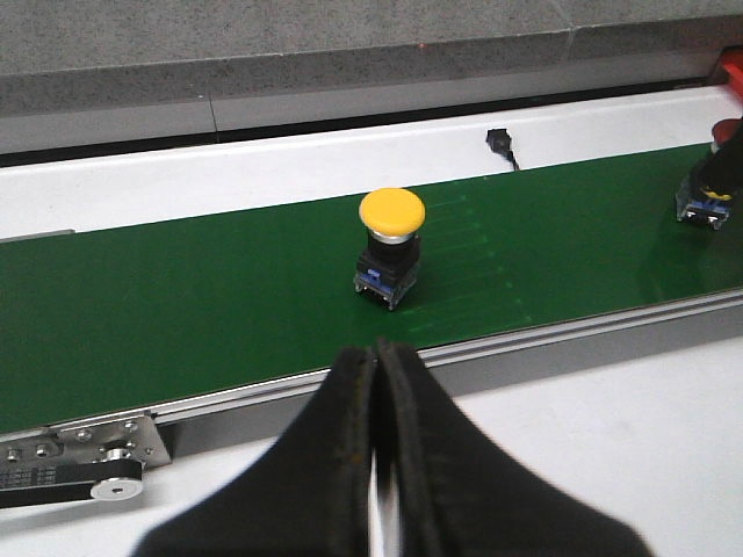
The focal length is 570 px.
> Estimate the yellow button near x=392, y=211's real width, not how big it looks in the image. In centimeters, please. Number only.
3.6
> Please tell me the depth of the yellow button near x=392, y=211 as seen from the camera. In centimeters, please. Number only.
31.7
